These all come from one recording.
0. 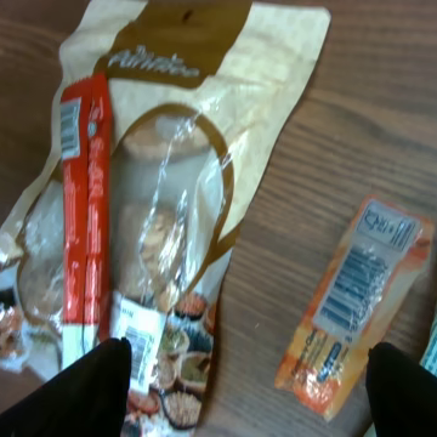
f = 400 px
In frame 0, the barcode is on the left.
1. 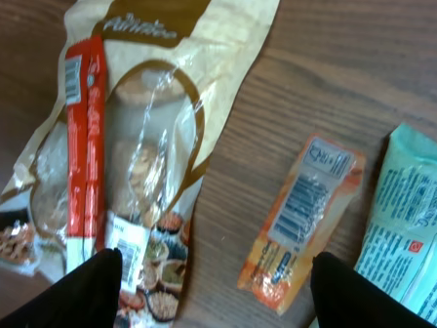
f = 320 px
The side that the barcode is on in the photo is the left.
